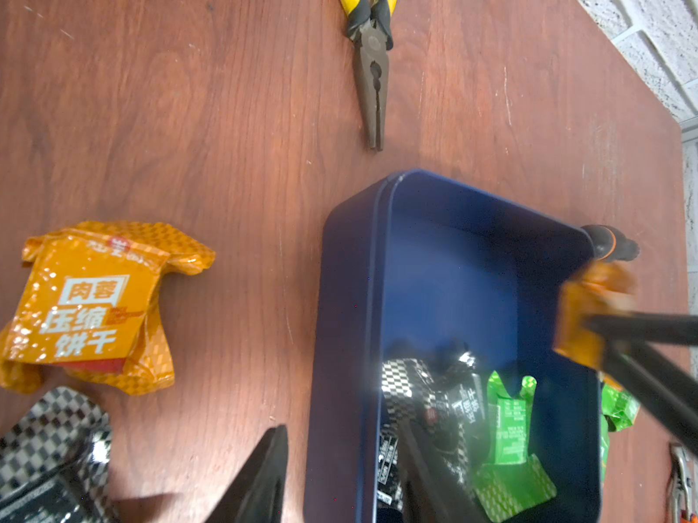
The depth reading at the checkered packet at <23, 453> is 3.7 inches.
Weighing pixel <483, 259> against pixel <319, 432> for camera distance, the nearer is pixel <319, 432>.
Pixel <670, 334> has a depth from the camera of 5.4 inches.
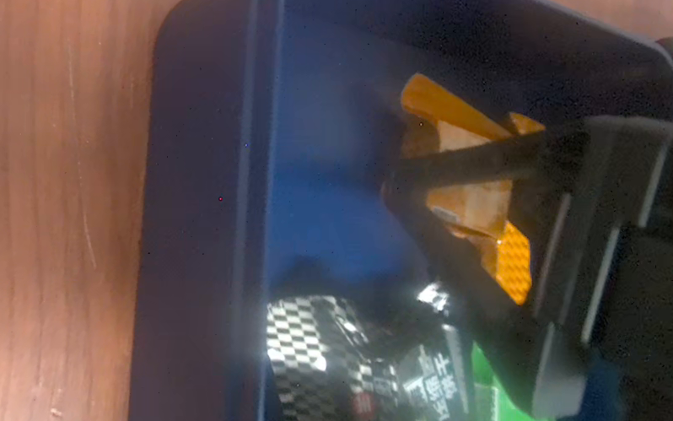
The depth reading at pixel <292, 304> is 7.3 inches.
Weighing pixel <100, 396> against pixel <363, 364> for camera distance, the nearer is pixel <100, 396>.
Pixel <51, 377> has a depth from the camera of 5.7 inches.
